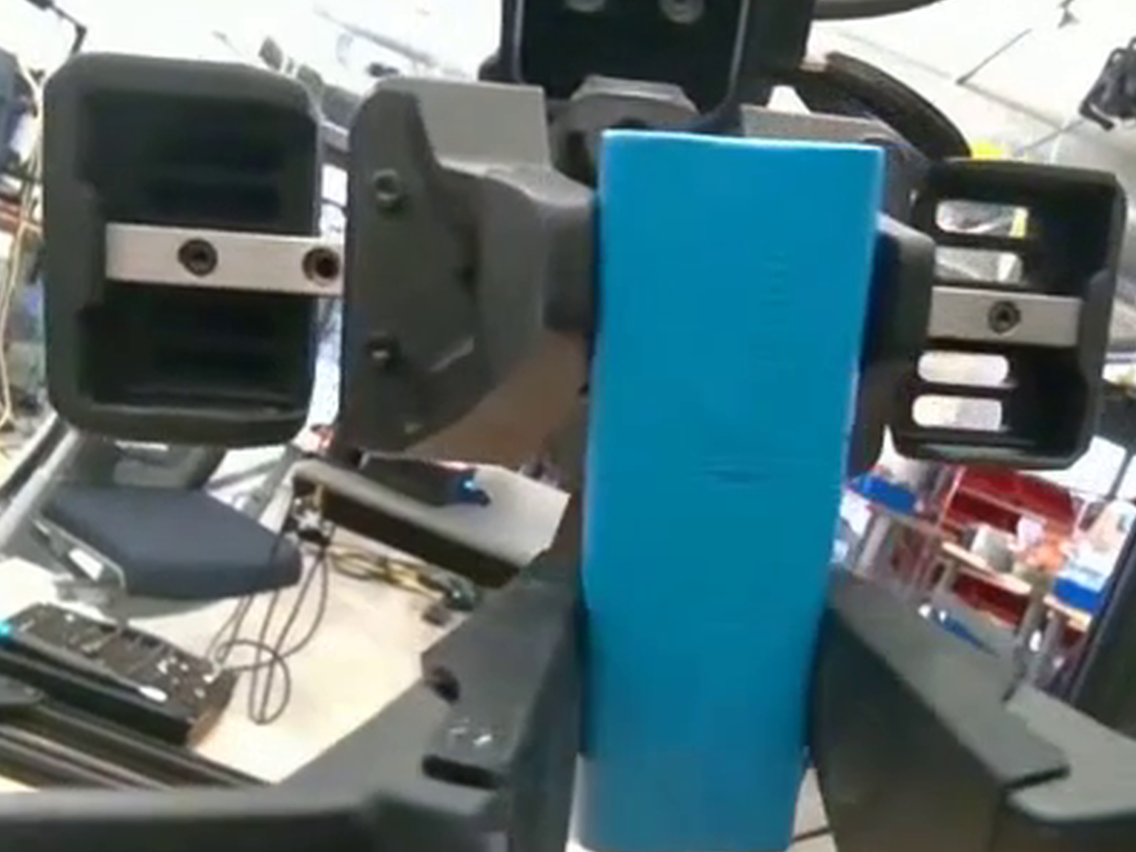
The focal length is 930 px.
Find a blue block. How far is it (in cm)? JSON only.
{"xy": [735, 219], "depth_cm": 8.1}
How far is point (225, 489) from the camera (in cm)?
236.0
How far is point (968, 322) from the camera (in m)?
0.171
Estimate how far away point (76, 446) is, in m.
1.827
